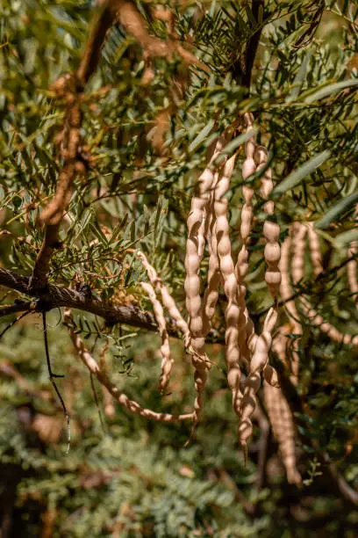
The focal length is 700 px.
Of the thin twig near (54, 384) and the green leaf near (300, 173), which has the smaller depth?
The green leaf

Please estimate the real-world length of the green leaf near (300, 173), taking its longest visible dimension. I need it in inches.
1.4 inches

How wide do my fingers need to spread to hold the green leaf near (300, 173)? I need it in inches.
0.2 inches

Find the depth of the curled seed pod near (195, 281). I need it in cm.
39.9 centimetres

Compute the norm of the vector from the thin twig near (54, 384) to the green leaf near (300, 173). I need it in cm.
19.8 centimetres

